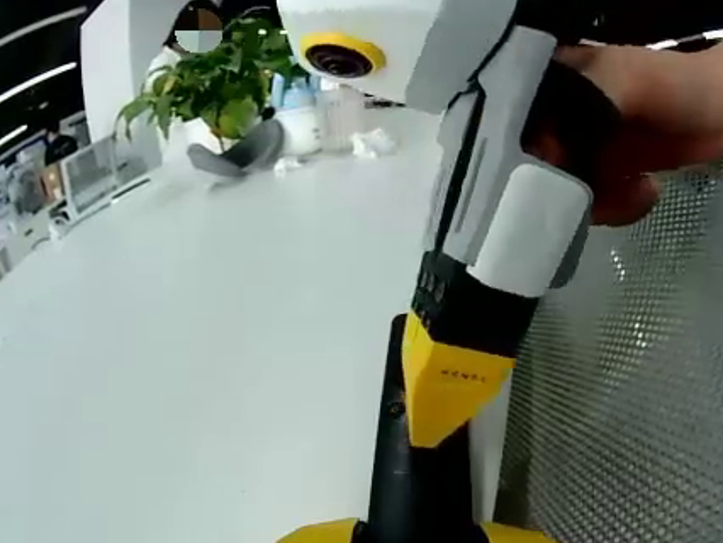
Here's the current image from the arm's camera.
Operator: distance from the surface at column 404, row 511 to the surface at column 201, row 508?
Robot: roughly 94 mm
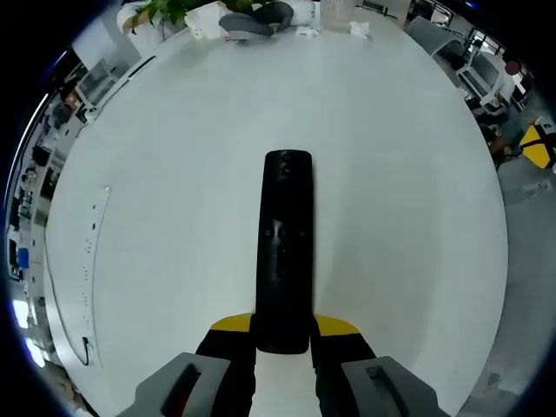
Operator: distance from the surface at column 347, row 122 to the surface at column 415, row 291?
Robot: roughly 169 mm
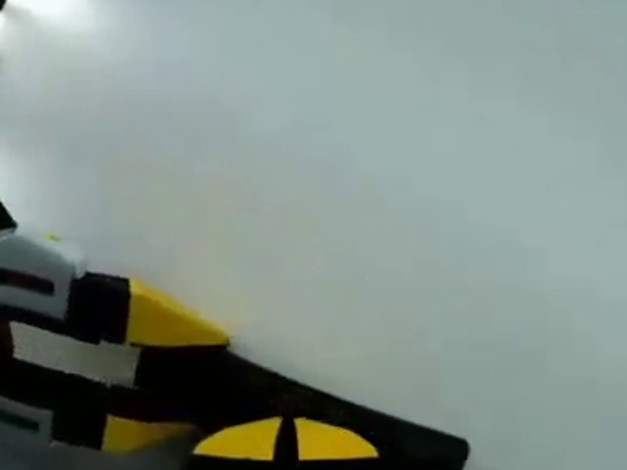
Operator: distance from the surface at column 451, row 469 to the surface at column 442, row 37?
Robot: roughly 190 mm
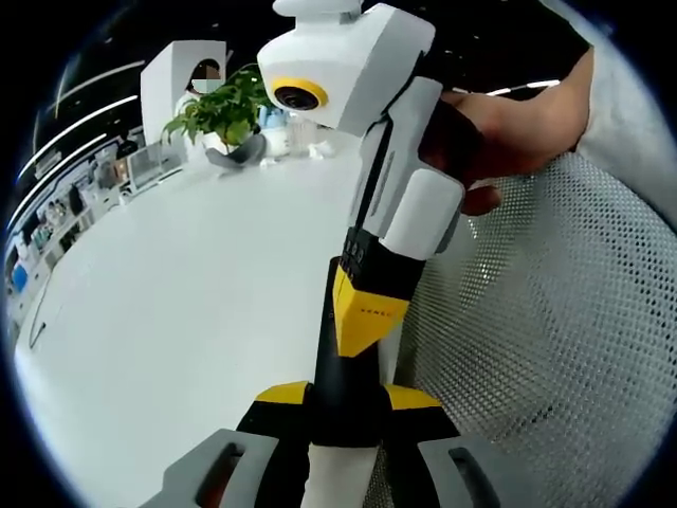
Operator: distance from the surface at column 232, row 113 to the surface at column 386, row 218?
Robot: roughly 642 mm
